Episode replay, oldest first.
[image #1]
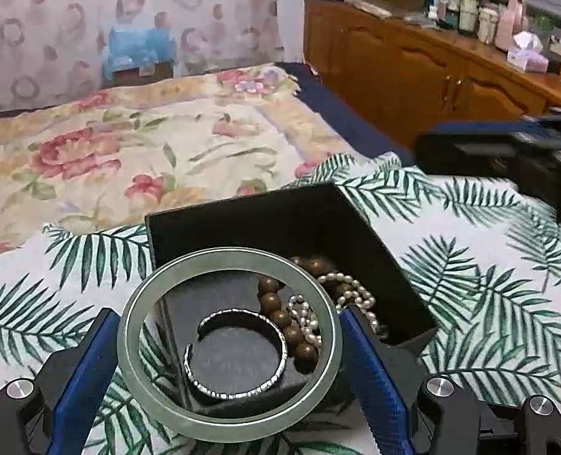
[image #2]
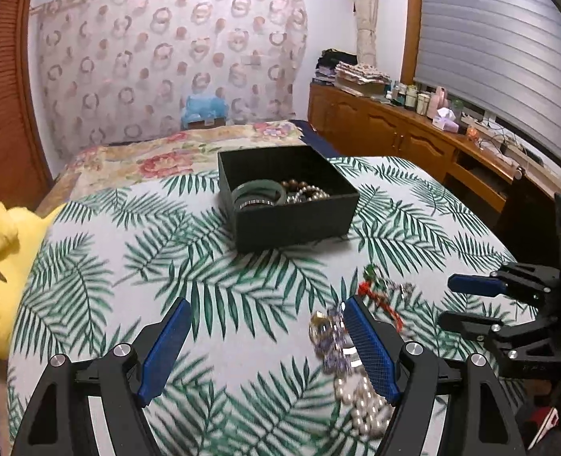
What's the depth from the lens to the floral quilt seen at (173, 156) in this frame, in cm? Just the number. 107.7
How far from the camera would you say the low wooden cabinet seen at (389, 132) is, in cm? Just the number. 138.9
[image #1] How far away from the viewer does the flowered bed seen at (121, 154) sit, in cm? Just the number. 90.9
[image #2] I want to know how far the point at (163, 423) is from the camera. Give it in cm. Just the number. 11.3
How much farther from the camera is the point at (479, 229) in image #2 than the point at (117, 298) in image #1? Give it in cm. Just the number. 7.8
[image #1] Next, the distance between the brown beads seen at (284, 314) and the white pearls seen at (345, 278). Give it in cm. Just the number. 4.6
